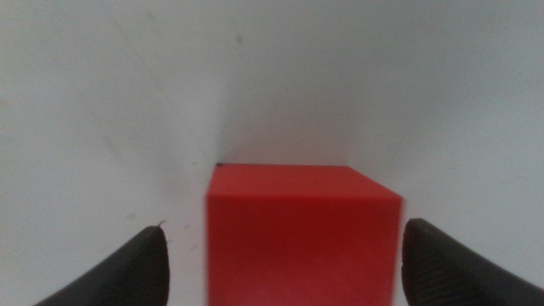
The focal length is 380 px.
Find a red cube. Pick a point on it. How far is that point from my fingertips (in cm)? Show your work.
Where the fingertips would meet: at (288, 247), depth ~ 11.9 cm
Red cube: at (303, 234), depth ~ 10.9 cm
Ahead = object depth - fingertip depth = 10.9 - 11.9 = -1.0 cm
Right of the fingertips ~ 0.4 cm
Down from the fingertips ~ -0.6 cm
Total distance = sqrt(ahead**2 + right**2 + down**2) = sqrt((-1.0)**2 + 0.4**2 + (-0.6)**2) = 1.2 cm
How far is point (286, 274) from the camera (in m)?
0.111
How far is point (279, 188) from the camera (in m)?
0.116
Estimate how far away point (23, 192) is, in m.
0.141
